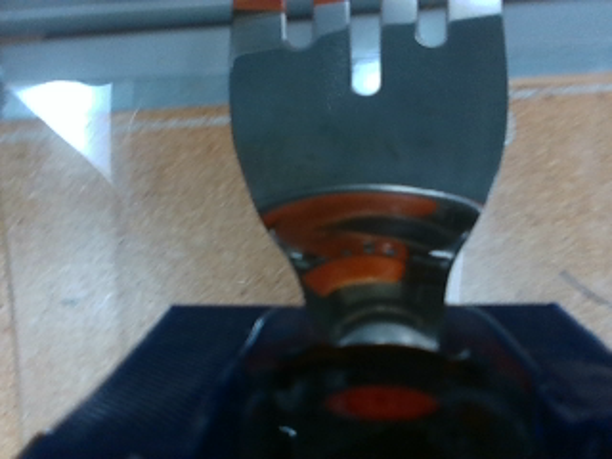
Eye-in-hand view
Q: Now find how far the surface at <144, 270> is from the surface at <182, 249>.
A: 1.9 centimetres.
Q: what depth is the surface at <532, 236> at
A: 26.2 centimetres.
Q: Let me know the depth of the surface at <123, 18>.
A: 17.6 centimetres.
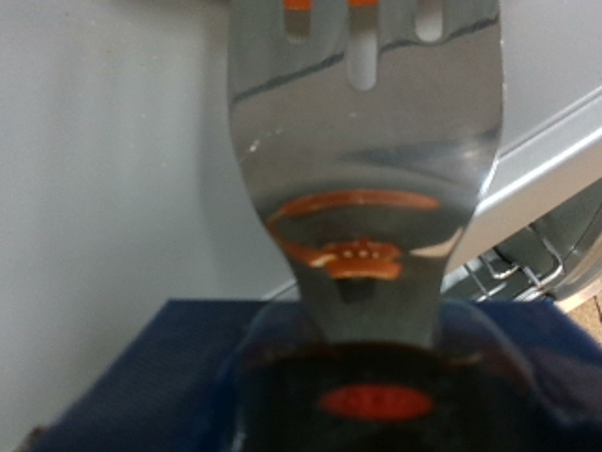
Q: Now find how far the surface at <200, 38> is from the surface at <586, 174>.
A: 11.4 centimetres.
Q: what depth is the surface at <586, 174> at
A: 16.4 centimetres.
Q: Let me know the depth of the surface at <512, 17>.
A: 15.6 centimetres.
